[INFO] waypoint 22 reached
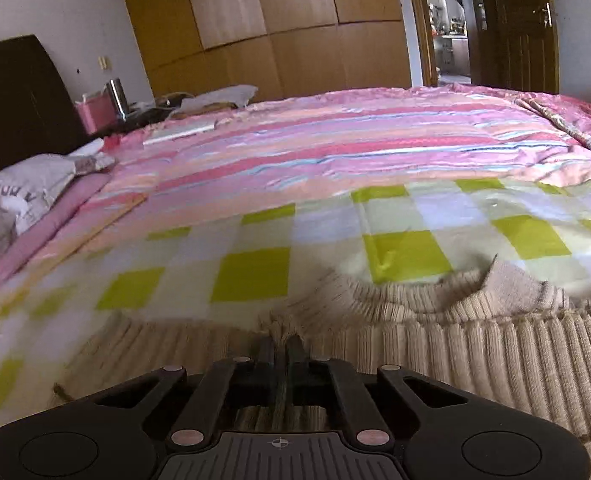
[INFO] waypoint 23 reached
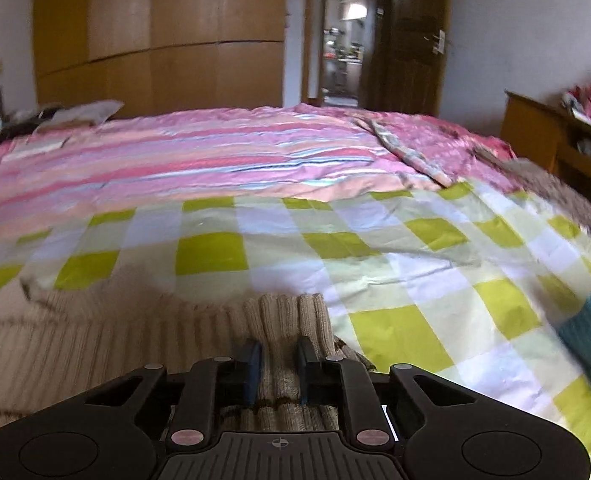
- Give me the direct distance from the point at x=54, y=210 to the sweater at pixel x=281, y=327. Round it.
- 15 in.
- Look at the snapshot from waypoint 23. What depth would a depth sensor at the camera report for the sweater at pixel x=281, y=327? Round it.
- 6 in.
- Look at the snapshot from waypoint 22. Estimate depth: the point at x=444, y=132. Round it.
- 18 in.
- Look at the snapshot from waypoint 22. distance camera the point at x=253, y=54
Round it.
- 68 in.
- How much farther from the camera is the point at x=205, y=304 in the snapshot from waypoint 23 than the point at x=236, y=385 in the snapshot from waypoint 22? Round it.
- 5 in.
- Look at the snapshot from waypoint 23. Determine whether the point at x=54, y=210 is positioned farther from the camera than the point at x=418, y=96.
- No.
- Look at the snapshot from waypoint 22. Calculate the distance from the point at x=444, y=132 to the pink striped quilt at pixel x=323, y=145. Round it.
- 8 in.
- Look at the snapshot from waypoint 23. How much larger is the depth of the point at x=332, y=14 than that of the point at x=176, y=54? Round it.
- 79 in.
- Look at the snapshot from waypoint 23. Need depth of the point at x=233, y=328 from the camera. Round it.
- 6 in.
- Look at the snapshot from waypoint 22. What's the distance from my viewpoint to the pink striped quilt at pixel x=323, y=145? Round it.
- 19 in.
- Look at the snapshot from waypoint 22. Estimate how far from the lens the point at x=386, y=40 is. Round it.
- 65 in.
